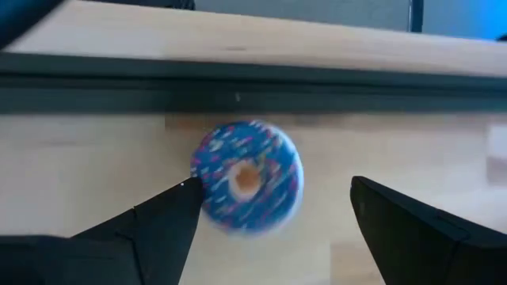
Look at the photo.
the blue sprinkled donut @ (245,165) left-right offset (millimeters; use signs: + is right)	-14
